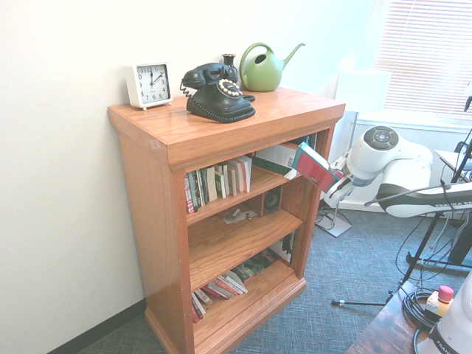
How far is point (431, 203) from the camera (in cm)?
59.6
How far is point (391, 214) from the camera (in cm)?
66.2
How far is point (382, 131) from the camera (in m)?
0.659
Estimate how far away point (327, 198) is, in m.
0.830
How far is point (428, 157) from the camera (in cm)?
66.2
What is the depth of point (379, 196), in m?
0.664
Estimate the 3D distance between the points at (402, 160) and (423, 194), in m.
0.097
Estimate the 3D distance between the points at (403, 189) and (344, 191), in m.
0.175
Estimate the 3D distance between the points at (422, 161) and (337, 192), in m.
0.207
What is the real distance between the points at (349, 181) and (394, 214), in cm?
15.4
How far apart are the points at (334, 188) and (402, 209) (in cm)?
19.0
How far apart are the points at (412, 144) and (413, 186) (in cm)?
10.8
